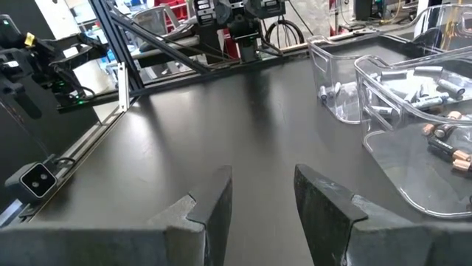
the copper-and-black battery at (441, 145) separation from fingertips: 18.2 centimetres.
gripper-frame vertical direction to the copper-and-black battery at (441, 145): Down.
